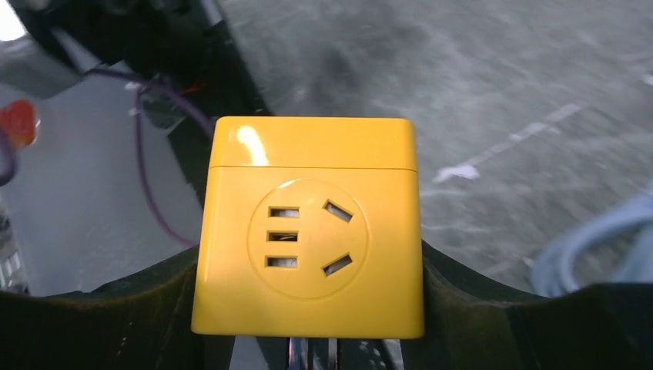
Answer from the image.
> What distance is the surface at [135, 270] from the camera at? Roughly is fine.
415 millimetres
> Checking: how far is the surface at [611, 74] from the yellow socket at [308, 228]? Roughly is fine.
253 millimetres
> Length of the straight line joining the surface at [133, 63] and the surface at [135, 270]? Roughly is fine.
261 millimetres
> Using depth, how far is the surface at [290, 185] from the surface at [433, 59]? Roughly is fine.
226 millimetres
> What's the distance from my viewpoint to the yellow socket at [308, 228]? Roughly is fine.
89 millimetres
